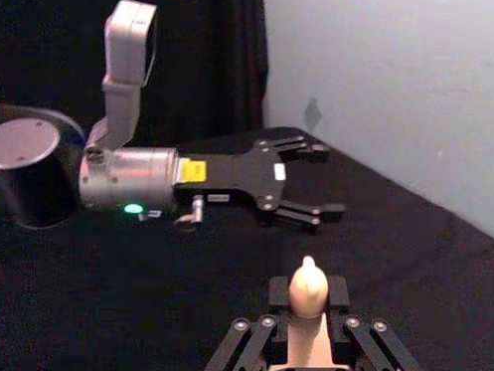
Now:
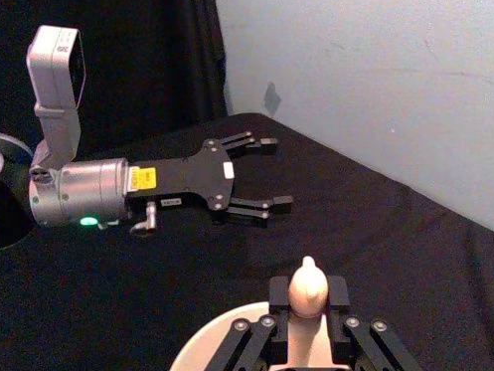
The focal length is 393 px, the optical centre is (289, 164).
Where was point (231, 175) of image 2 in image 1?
[282, 177]
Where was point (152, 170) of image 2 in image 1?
[202, 164]
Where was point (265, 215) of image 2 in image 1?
[316, 221]
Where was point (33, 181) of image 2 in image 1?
[85, 160]
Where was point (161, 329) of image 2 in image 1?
[192, 332]
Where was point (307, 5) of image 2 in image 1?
[361, 21]
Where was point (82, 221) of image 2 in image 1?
[126, 208]
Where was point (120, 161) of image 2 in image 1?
[172, 151]
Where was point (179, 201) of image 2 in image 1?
[226, 198]
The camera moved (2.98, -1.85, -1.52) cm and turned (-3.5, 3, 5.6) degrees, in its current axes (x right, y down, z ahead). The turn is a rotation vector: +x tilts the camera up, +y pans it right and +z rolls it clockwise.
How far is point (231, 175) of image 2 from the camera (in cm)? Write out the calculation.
In image 1: (282, 177)
Lens distortion: small
Without the rotation = (282, 177) rotated by (3.5, -3, -5.6) degrees = (262, 155)
Shift in x = 262 - 231 = 31 px
Pixels from centre = 262 - 289 = -27 px
Depth = (focal length · move right - pixels from centre · move ahead) / shift = (393 · 2.98 - (-27) · (-1.52)) / 31 = (1171.14 - 41.04) / 31 = 1130.1 / 31 = 36.5 cm
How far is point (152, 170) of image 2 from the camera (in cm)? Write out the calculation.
In image 1: (202, 164)
Lens distortion: small
Without the rotation = (202, 164) rotated by (3.5, -3, -5.6) degrees = (179, 149)
Shift in x = 179 - 152 = 27 px
Pixels from centre = 179 - 289 = -110 px
Depth = (focal length · move right - pixels from centre · move ahead) / shift = (393 · 2.98 - (-110) · (-1.52)) / 27 = (1171.14 - 167.2) / 27 = 1003.94 / 27 = 37.2 cm
